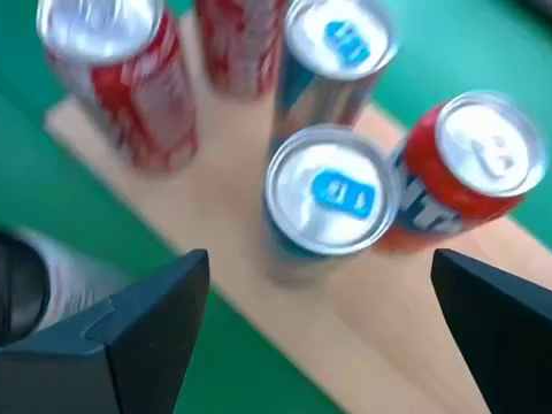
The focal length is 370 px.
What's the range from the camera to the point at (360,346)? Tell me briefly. Depth: 0.260 m.
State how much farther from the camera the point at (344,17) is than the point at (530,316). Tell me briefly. Just about 0.105 m.
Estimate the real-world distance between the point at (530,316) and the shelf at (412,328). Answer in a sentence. The distance is about 0.217 m.
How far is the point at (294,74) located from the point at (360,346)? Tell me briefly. Somewhere around 0.189 m.
